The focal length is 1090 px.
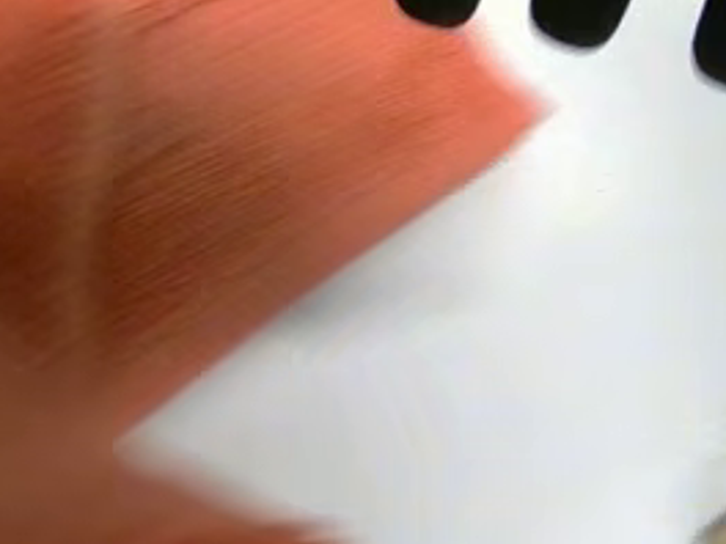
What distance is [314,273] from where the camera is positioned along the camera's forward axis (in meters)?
0.270

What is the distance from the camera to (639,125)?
378 millimetres

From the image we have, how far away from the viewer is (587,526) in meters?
0.307

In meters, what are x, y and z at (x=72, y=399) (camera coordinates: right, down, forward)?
(-0.061, 0.027, 0.223)

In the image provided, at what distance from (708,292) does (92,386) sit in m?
0.231

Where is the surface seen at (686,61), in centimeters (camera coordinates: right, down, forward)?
(11.8, -7.7, 41.0)

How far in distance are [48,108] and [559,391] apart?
0.164 metres

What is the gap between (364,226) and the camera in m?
0.284

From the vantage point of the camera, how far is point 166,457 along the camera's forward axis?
0.231 meters

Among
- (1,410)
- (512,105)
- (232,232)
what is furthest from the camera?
(512,105)

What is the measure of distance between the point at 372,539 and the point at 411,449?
27mm

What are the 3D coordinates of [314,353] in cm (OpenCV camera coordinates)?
(-1.2, 2.0, 26.4)

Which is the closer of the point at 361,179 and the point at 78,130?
the point at 78,130

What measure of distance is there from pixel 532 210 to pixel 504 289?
0.101 feet

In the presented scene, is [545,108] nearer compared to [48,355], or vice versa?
[48,355]

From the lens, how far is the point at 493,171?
0.323 meters

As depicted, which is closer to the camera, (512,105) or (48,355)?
(48,355)

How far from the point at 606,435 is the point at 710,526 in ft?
0.167

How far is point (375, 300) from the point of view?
280 mm

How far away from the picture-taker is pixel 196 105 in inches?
10.34

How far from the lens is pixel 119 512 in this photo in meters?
0.221

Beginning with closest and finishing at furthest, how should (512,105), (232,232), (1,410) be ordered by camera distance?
(1,410) < (232,232) < (512,105)

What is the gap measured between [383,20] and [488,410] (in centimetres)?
11.1
